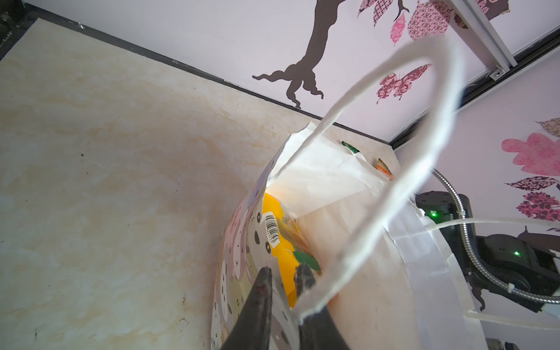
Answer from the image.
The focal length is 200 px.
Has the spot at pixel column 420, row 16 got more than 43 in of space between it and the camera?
no
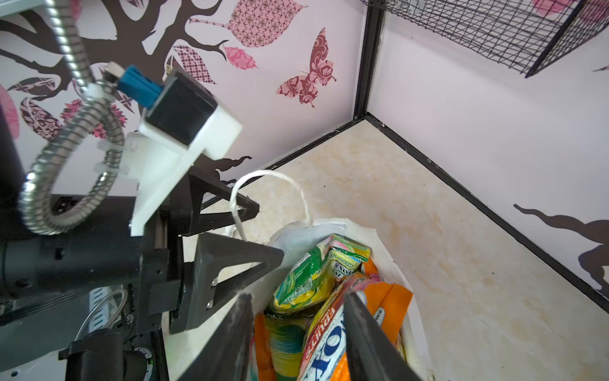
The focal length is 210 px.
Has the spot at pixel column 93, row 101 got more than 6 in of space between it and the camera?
no
